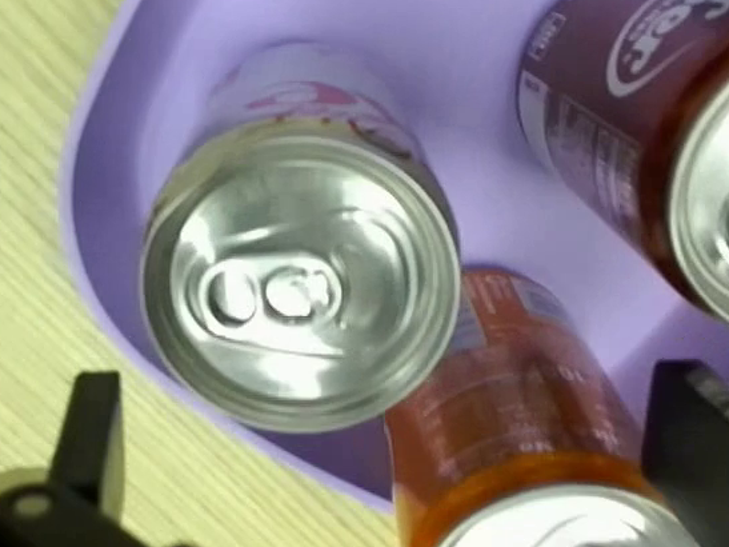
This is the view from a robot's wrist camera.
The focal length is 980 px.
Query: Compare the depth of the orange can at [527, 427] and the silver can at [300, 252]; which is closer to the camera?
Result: I'd say the silver can.
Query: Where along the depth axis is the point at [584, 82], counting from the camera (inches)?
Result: It's 8.2 inches away.
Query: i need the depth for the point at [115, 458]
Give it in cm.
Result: 14.0 centimeters.
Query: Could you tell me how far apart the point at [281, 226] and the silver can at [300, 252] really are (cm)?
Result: It comes to 0.5 centimeters.
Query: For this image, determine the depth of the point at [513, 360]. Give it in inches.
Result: About 8.5 inches from the camera.
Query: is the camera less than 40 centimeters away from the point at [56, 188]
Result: Yes
